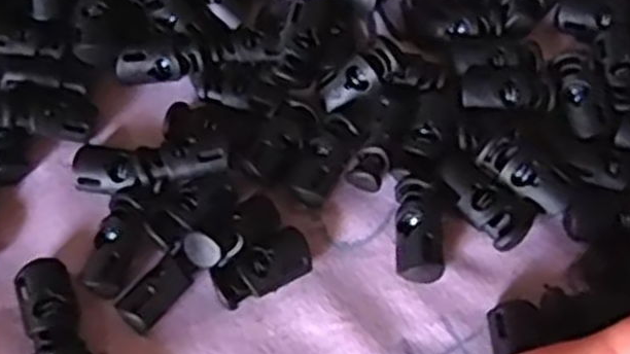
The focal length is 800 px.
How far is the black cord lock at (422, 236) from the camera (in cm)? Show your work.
Opposite edges: (420, 177), (420, 284)
Real span ≈ 2.9 cm
Span in pixels = 284 - 177 = 107 px
Depth = focal length · real span / span in pixels = 800 · 2.9 / 107 = 21.7 cm
